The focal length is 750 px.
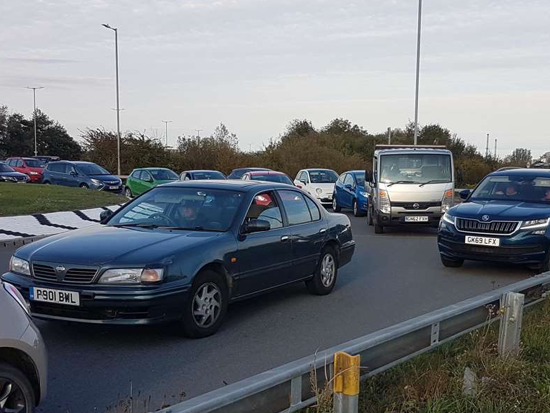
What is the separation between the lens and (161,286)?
21.5ft

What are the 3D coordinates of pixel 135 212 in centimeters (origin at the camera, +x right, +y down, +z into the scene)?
(-149, 7, 824)

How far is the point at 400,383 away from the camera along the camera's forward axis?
4.92 meters

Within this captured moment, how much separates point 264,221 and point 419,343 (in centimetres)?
341

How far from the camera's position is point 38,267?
671 centimetres

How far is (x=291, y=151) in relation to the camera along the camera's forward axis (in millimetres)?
51078

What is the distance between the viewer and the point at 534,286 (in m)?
7.27

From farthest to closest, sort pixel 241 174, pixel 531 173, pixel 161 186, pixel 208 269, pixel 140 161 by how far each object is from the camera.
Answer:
pixel 140 161, pixel 241 174, pixel 531 173, pixel 161 186, pixel 208 269

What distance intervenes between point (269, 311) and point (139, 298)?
2451mm

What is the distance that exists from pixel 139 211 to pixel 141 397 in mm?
3202

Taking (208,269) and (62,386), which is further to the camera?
(208,269)

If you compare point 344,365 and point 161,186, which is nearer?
point 344,365

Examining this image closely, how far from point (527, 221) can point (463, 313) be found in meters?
5.76

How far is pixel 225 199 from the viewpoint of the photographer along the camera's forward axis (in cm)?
821

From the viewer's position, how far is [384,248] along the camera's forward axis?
1497 cm

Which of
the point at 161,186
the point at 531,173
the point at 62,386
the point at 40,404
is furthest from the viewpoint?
the point at 531,173

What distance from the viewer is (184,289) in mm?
6746

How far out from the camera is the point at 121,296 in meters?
6.42

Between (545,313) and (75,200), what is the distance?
18.2m

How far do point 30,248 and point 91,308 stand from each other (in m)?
1.04

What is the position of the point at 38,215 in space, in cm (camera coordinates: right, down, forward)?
(-549, 24, 1804)

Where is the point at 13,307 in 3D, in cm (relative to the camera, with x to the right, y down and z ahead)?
(-142, 55, 423)

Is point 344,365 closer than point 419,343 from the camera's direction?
Yes
